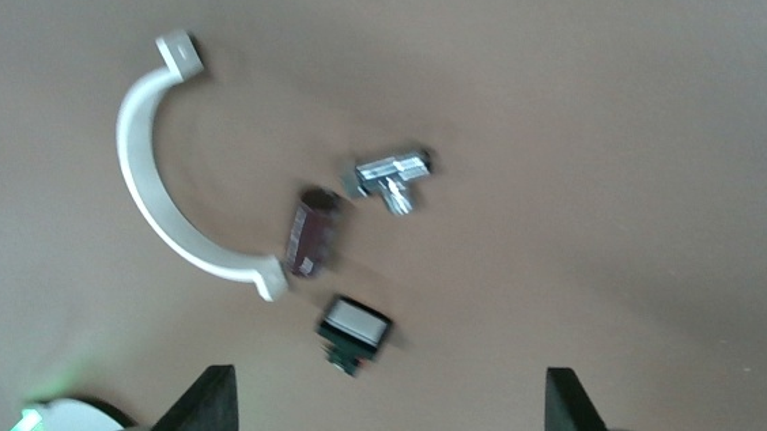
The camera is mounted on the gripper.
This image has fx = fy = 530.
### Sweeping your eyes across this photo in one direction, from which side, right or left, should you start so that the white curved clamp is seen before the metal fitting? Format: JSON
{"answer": "left"}

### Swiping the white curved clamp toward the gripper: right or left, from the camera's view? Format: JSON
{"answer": "right"}

